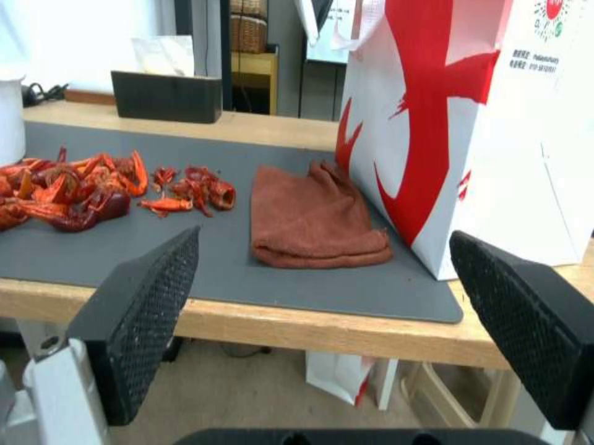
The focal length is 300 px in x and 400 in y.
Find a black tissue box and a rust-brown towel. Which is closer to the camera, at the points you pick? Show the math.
Black tissue box: pixel (166, 93), depth ≈ 71.4 cm
Rust-brown towel: pixel (313, 217), depth ≈ 34.0 cm
Depths: 34.0 < 71.4
Answer: rust-brown towel
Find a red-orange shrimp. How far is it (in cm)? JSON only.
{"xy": [86, 186], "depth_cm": 34.9}
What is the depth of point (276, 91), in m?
2.77
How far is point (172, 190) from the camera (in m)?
0.39
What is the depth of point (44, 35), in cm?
80.1
